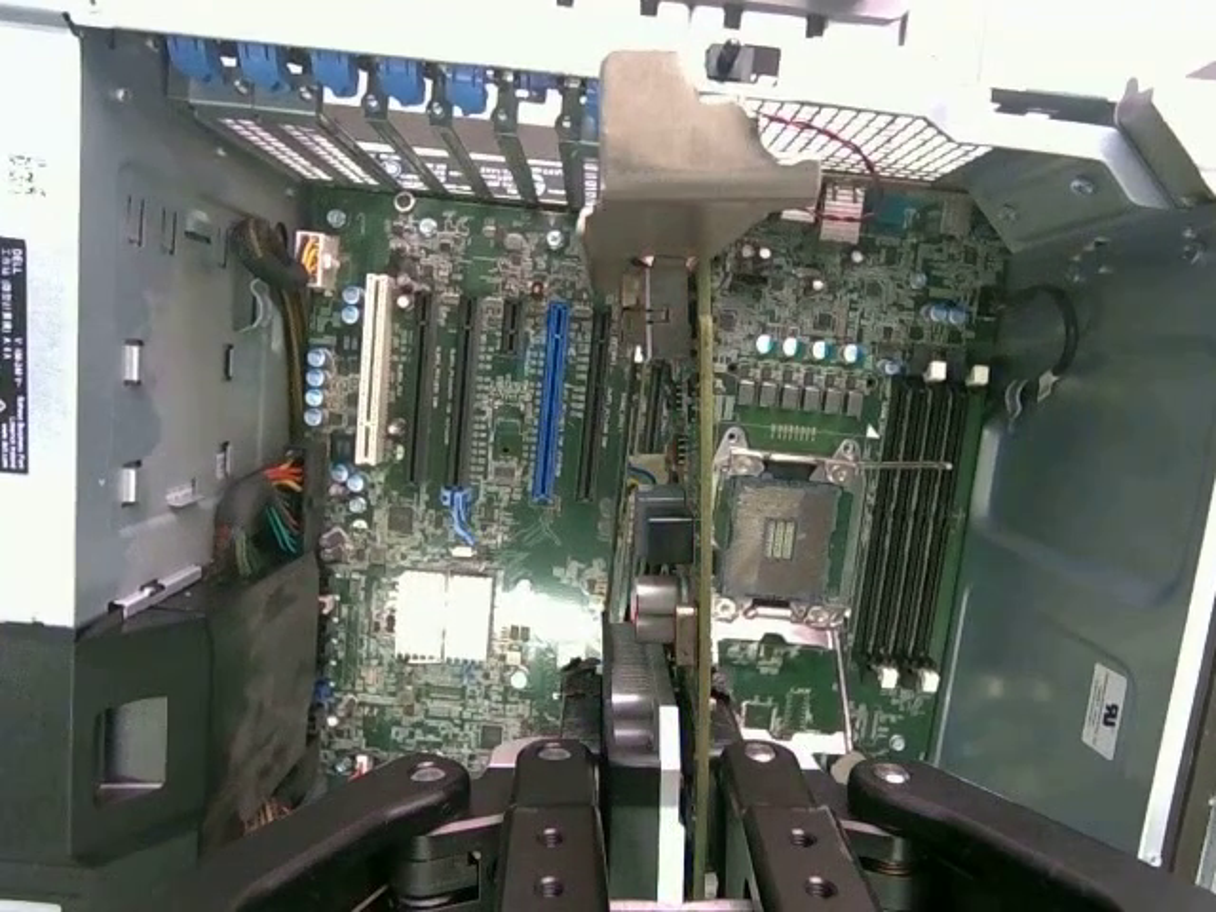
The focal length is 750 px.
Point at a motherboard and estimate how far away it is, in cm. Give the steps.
Location: (491, 418)
Edges: (331, 482), (969, 486)
Size in pixels = √((969 − 331)² + (486 − 482)²) = 638 px
Real size ≈ 30.5 cm
Distance from the camera = focal length × real size ÷ size in pixels = 750 × 30.5 ÷ 638 = 35.9 cm
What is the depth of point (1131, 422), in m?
0.255
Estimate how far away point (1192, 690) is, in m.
0.219
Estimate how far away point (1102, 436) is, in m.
0.272
